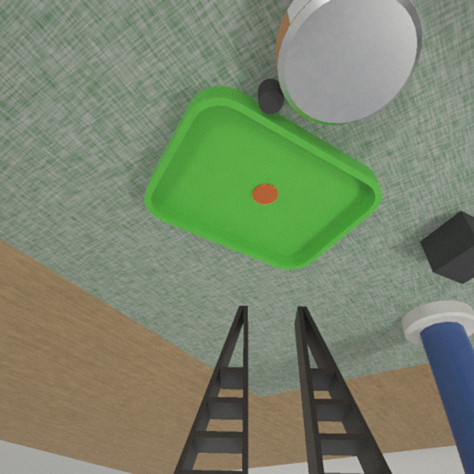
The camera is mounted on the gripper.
- what sideways move puts the gripper in line with the tray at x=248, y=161?
- 0.6cm left
- What's the z-distance of the surface at x=449, y=206 from the camera?
- roughly 35.1cm
- Is the separation between the coin located at x=265, y=194 and the tool tip below 10cm? Write 1 for yes and 0 for no.
- 0
